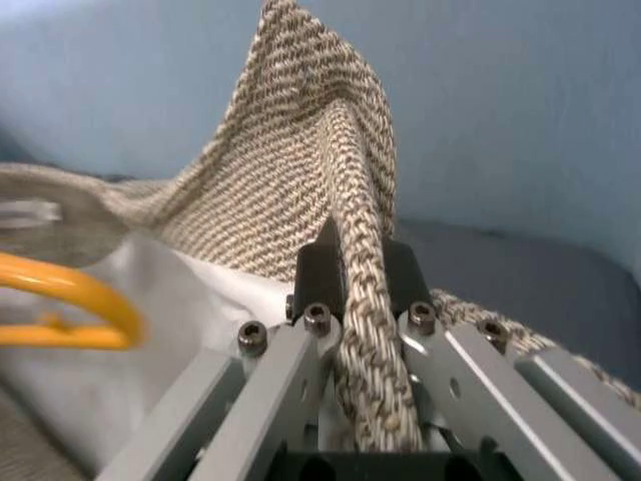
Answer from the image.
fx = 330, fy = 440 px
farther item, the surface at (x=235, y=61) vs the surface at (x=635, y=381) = the surface at (x=235, y=61)
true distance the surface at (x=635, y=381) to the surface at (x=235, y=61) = 63.0 centimeters
